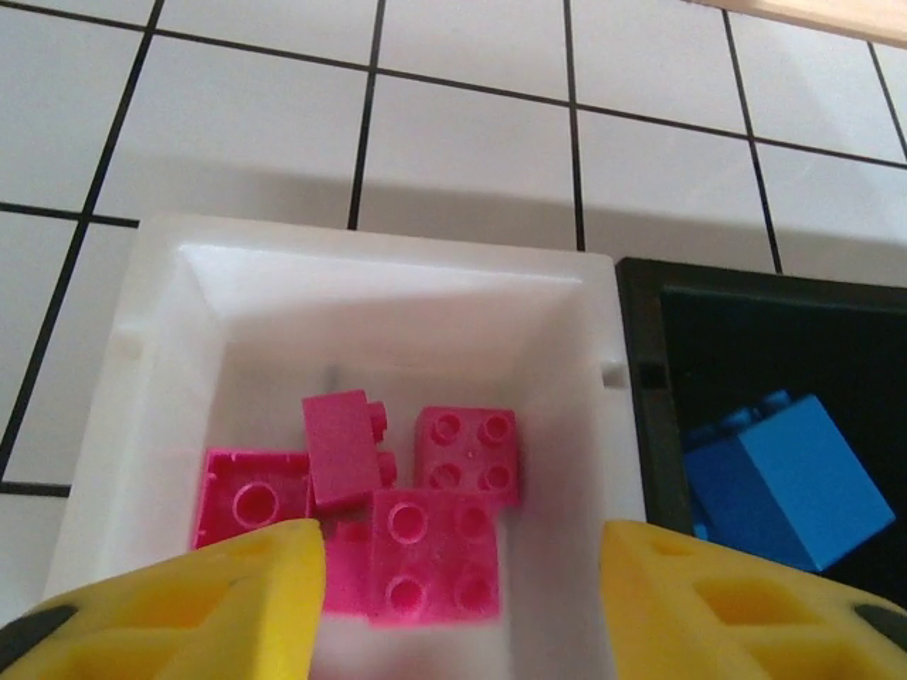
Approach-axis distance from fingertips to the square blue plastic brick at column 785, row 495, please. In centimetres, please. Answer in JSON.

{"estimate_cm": 5}

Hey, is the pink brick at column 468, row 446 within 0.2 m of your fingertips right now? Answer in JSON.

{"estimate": true}

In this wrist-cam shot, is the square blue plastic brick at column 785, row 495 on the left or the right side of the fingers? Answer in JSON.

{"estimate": "right"}

